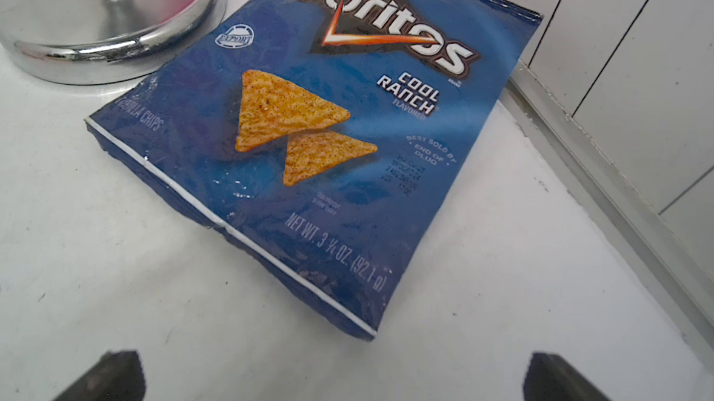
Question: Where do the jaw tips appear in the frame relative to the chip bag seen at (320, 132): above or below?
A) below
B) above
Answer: A

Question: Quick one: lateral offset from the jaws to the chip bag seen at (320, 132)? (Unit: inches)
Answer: Left by 0.4 in.

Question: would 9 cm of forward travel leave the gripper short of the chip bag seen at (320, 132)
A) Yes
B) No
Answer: A

